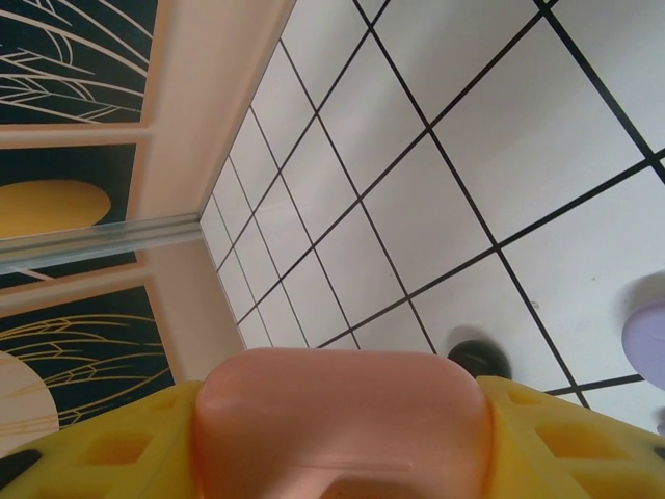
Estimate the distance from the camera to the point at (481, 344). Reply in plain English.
I'd estimate 29.7 cm.
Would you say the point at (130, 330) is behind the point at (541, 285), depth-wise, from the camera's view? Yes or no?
yes
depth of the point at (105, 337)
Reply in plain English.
Maybe 65.8 cm.
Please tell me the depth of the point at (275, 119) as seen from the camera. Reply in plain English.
Looks like 46.8 cm.
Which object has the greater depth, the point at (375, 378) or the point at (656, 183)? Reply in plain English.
the point at (656, 183)
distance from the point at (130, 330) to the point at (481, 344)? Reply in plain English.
About 59.0 cm, straight-line.
